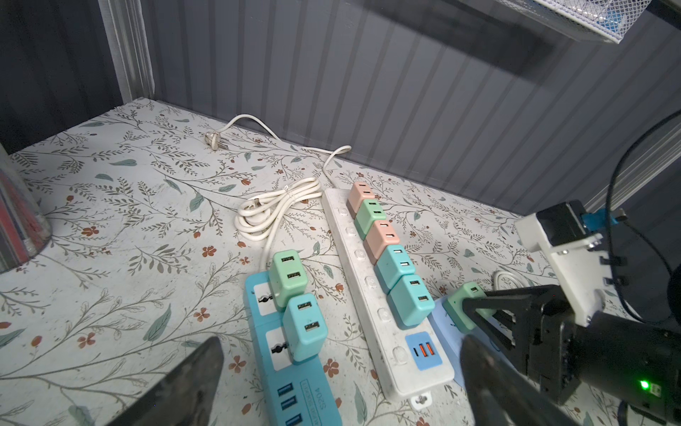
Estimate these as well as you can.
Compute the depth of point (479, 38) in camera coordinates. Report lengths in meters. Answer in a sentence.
The distance between the lens and point (479, 38) is 0.471 metres.
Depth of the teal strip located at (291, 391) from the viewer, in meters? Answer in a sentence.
The z-distance from the camera to the teal strip located at (291, 391) is 0.202 metres.
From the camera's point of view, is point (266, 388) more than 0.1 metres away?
yes
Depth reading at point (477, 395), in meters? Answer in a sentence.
The depth at point (477, 395) is 0.083 metres.
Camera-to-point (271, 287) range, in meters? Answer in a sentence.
The picture puts point (271, 287) at a depth of 0.262 metres.
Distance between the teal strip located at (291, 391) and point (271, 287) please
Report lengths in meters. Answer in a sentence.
From the teal strip located at (291, 391) to point (271, 287) it is 0.094 metres.
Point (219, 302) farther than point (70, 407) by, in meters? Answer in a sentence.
Point (219, 302) is more remote from the camera than point (70, 407) by 0.086 metres.
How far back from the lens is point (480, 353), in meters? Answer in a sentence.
From the viewpoint of this photo, point (480, 353) is 0.082 metres away.
